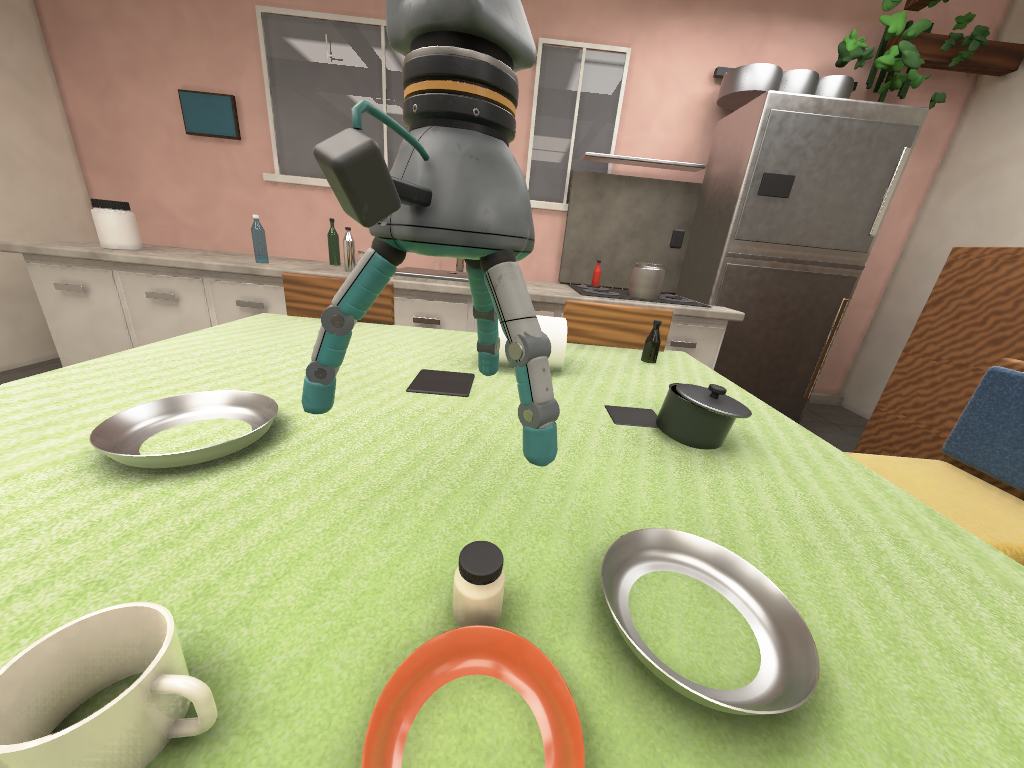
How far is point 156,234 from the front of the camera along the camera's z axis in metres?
3.174

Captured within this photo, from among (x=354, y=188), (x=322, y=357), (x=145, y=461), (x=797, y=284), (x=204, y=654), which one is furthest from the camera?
(x=797, y=284)

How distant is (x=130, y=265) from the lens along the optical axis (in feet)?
7.789

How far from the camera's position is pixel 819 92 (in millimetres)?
2541

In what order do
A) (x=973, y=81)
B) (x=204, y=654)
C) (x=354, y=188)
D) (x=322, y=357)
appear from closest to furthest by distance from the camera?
(x=354, y=188)
(x=322, y=357)
(x=204, y=654)
(x=973, y=81)

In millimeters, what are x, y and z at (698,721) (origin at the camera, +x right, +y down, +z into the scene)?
(171, 309, 337)

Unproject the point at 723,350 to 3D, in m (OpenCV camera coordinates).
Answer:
(1.564, -0.248, 2.720)

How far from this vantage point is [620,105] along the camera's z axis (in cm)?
280.9

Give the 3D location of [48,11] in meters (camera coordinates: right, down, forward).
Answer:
(-3.337, -2.681, 2.648)

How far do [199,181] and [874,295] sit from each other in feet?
19.399

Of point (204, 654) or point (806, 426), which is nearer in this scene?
point (204, 654)

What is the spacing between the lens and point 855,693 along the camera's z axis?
0.373m

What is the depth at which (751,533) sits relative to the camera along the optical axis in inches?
22.95

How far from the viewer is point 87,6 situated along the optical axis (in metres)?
2.637

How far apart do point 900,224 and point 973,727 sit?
429.8 cm

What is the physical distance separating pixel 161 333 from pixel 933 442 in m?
4.638

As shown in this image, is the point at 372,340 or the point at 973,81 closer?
the point at 372,340

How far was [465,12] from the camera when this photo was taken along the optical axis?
0.156m

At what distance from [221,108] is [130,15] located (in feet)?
2.552

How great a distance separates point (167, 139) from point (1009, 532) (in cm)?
509.3

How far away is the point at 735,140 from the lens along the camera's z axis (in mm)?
2466

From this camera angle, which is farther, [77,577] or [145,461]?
[145,461]

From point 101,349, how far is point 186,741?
3492mm
